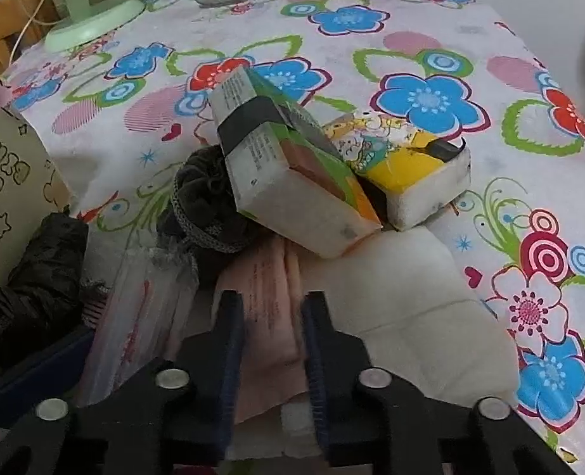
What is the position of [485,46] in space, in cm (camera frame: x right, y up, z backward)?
(17.9, 17.0, -29.4)

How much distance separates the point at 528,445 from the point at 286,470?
8.6 centimetres

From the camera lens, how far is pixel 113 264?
0.608 feet

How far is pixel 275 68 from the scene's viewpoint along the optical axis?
29.5 centimetres

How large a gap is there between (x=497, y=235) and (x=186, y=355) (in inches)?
5.93

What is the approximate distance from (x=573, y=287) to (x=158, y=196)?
22.3 centimetres

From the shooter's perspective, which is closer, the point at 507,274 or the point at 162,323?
the point at 162,323

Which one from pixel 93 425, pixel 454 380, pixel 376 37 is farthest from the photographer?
pixel 376 37

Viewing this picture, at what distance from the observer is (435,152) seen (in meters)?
0.160

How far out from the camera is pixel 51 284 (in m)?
0.148

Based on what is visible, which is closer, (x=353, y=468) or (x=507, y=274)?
(x=353, y=468)

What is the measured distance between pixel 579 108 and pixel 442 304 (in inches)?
31.47

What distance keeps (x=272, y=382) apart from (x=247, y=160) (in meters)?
0.067

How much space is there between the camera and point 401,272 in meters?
0.134

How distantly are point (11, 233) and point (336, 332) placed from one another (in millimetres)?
171

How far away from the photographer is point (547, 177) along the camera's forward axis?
18.8cm

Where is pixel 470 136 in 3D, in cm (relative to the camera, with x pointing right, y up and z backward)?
(11.0, 6.0, -21.6)

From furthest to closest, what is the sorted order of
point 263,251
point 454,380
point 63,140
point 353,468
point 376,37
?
point 376,37
point 63,140
point 263,251
point 353,468
point 454,380

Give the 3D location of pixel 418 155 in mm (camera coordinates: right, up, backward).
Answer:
(55, 35, -160)

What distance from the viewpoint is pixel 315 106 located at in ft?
0.823

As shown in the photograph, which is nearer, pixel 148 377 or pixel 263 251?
pixel 148 377

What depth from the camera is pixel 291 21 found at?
366 millimetres

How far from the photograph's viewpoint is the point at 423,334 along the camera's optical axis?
10.8cm
